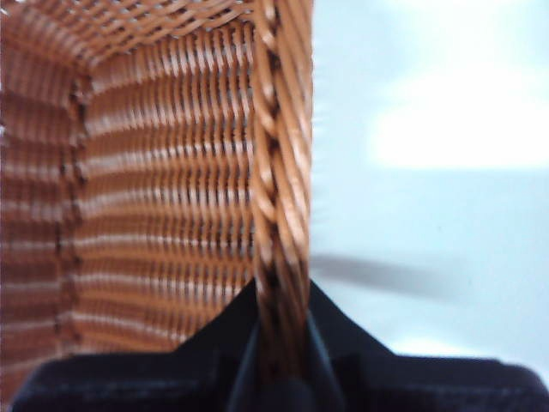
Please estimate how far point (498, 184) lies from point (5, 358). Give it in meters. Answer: 0.25 meters.
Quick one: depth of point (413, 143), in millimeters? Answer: 165 millimeters.
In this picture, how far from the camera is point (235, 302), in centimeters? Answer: 10 centimeters.
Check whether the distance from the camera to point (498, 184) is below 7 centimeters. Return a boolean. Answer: False
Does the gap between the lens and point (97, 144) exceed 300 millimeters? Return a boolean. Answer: False
